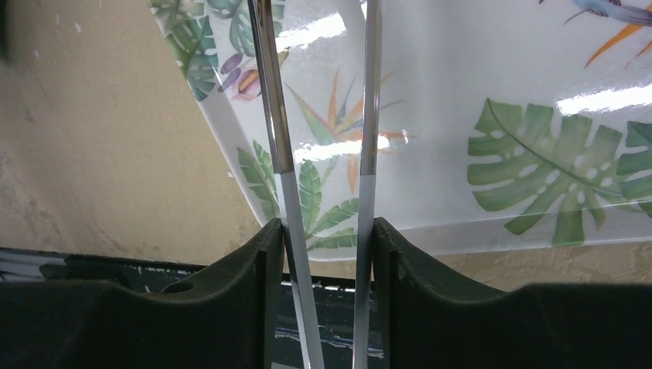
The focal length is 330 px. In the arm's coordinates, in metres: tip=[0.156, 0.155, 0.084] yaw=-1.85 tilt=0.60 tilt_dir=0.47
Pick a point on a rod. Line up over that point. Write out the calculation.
Rod: pixel (286, 196)
Spot straight below the gripper: (328, 224)
Error right in the image ≈ -0.010 m
Error up in the image ≈ 0.020 m
Image right, in the arm's axes = (cos(yaw), sin(yaw)) = (cos(-1.85), sin(-1.85)) = (-0.276, -0.961)
Image up, in the arm's axes = (-sin(yaw), cos(yaw)) = (0.961, -0.276)
Move = error right × image right + error up × image up = -0.010 × (-0.276, -0.961) + 0.020 × (0.961, -0.276) = (0.022, 0.004) m
New position = tip + move = (0.156, 0.155) + (0.022, 0.004) = (0.178, 0.159) m
Distance to move = √(0.022² + 0.004²) = 0.022 m
Lined up before the move (within 0.02 m)? 0.022 ≥ 0.02, so no
